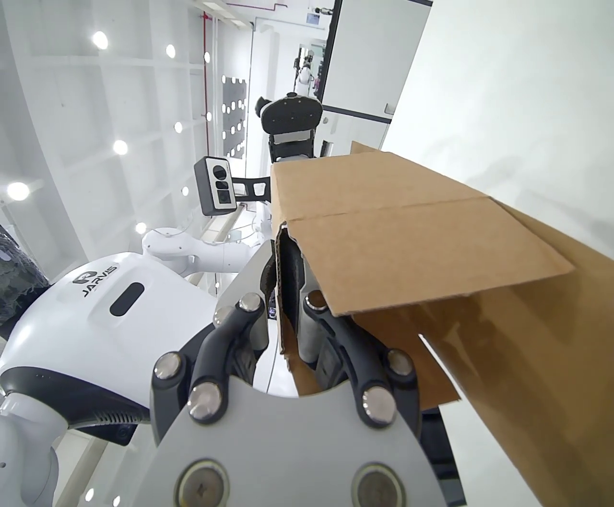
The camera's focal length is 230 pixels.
Is it the case that point (92,125) lies farther from the camera than point (243,165)? (Y/N)
Answer:
N
Estimate how far point (325,409) lies from point (381,68) in the physical scene. Tell me briefly.
Answer:
The estimated distance from point (325,409) to point (381,68) is 1.00 metres.
distance camera point (136,464)
Tell me briefly.
Answer:
In this image, the depth of point (136,464) is roughly 3.77 metres.
What's the camera's distance to point (135,155)? Tell me briefly.
Answer:
From the lens, point (135,155) is about 4.77 metres away.
How far does point (325,409) lie from the point of view of this shot? Tell me briefly.
Answer:
The distance from the camera to point (325,409) is 0.06 metres.
What depth does the camera see point (174,78) at? Tell me briefly.
Answer:
From the lens, point (174,78) is about 5.52 metres away.
What's the distance to point (381,68) from the camera position? Tell me briefly.
Answer:
From the viewpoint of this photo, point (381,68) is 0.76 metres away.
